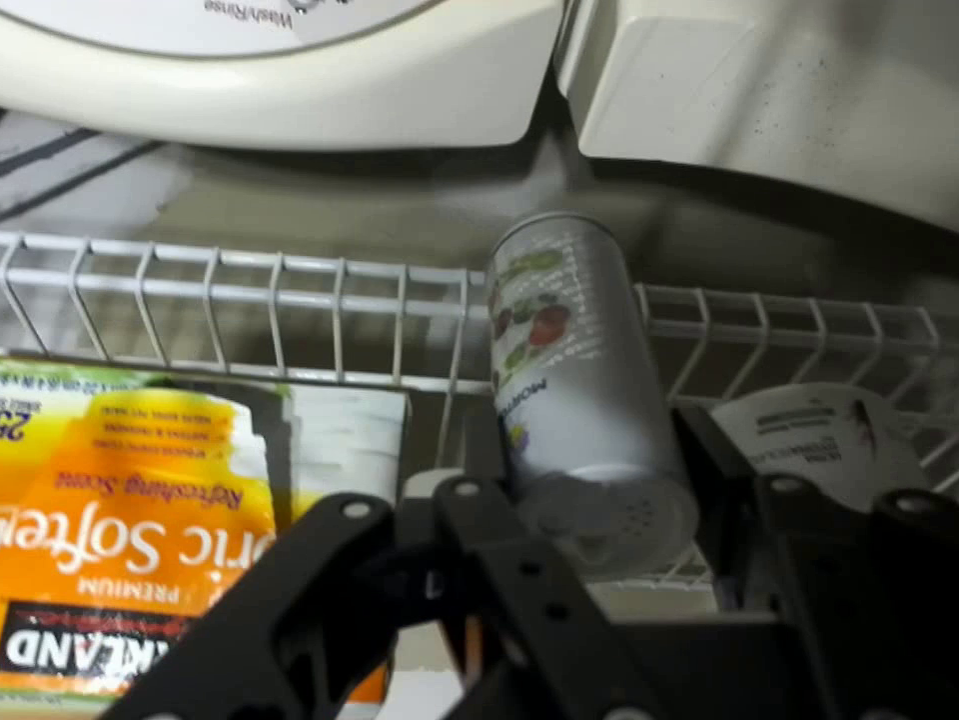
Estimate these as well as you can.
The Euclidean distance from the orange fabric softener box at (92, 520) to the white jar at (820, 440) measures 275 mm.
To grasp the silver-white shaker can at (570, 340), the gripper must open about 37 mm.
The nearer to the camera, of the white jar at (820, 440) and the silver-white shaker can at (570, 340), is the silver-white shaker can.
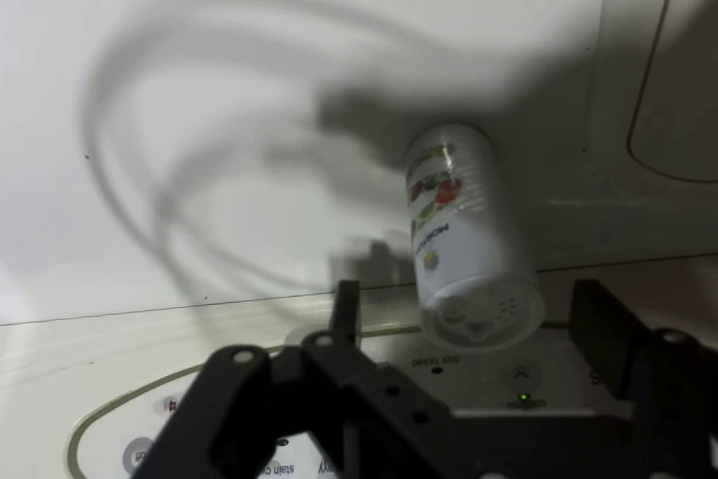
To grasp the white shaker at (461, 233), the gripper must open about 37 mm.
